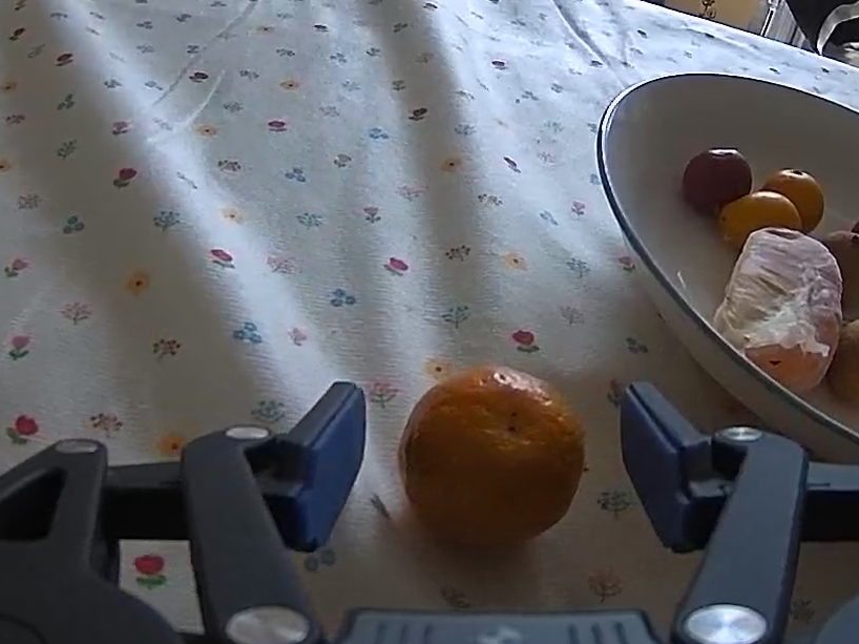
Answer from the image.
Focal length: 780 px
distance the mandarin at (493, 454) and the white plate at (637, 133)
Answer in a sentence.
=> The direct distance between the mandarin at (493, 454) and the white plate at (637, 133) works out to 14.9 centimeters.
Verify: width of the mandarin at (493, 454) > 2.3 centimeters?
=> yes
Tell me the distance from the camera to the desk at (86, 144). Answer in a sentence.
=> Seen from the camera, the desk at (86, 144) lies at a depth of 22.7 centimeters.
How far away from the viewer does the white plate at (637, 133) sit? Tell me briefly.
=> The white plate at (637, 133) sits 27.1 centimeters from the camera.
